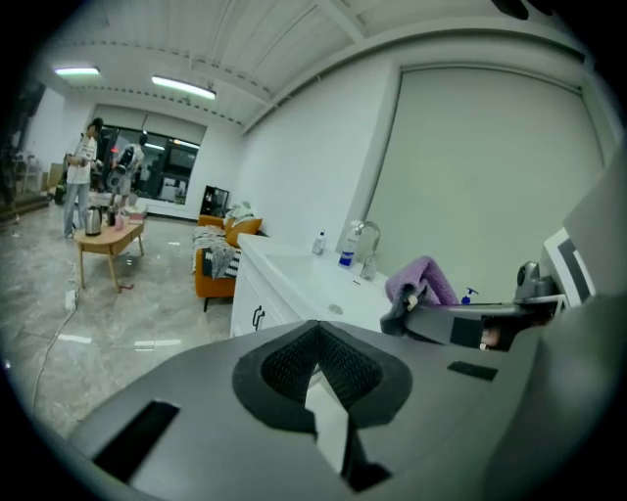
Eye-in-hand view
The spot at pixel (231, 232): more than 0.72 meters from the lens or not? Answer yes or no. yes
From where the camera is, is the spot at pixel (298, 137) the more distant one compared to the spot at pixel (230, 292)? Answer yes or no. yes
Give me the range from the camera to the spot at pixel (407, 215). 0.77 meters
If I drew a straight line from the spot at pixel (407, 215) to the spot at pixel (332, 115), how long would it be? 1.06 meters
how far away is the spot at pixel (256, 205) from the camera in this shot 1.86 meters
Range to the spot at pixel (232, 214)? 1.80 meters
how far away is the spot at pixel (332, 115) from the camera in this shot 1.02 meters
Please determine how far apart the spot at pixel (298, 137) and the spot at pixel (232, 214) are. 1.27 meters
